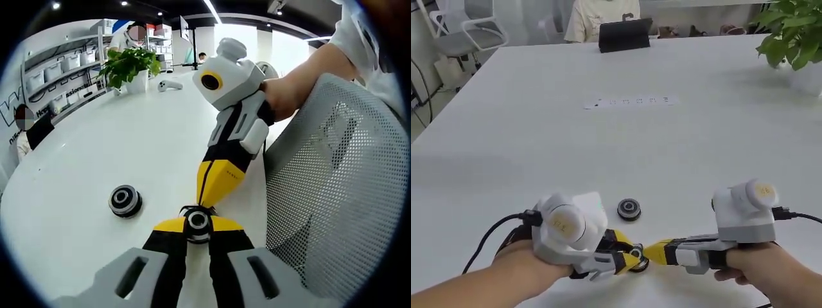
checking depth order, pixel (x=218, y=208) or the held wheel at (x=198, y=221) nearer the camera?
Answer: the held wheel at (x=198, y=221)
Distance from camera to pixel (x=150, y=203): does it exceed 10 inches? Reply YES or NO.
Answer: NO
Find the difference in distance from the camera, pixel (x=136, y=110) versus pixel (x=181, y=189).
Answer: ~9.6 inches
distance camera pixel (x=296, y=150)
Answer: ~6.8 inches
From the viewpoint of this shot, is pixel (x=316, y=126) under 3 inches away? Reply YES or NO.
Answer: NO
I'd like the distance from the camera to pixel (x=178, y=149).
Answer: ~9.4 inches
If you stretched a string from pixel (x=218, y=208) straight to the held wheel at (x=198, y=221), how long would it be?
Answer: ~1.3 inches
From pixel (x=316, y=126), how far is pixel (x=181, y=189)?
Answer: ~8.3 inches
